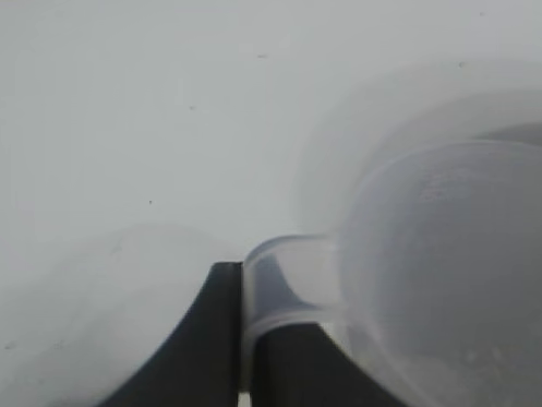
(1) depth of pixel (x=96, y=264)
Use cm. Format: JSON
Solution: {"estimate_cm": 20.6}
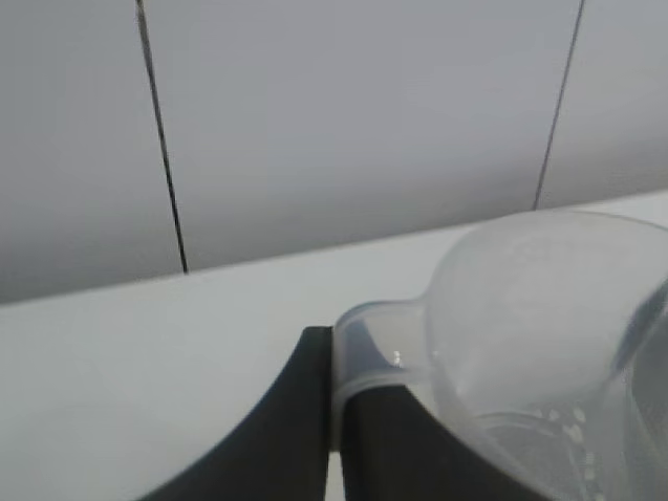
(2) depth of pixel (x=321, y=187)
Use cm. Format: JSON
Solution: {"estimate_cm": 51.9}
